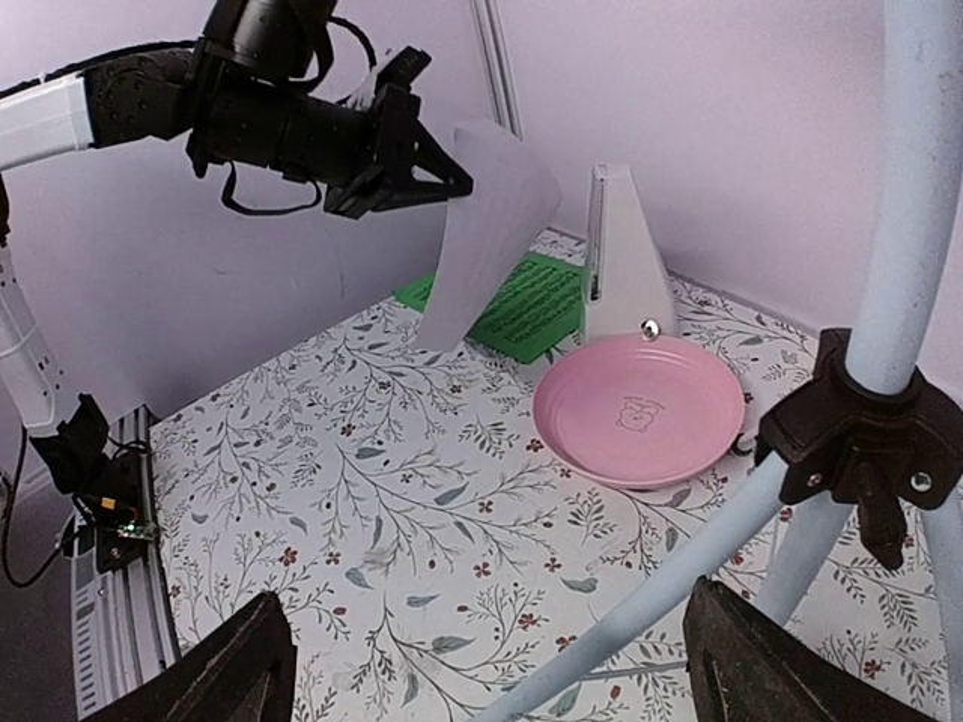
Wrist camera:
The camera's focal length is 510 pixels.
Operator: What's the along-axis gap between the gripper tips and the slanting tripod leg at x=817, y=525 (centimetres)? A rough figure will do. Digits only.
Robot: 4
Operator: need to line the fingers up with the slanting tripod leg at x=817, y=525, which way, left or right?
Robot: right
